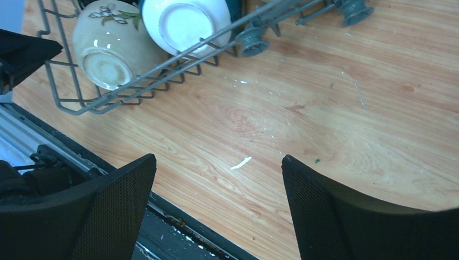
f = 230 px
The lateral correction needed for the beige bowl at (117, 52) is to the left.
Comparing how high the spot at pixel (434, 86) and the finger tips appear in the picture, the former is higher.
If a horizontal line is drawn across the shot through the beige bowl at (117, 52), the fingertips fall below it.
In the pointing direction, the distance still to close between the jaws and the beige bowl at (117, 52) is 14.9 centimetres.
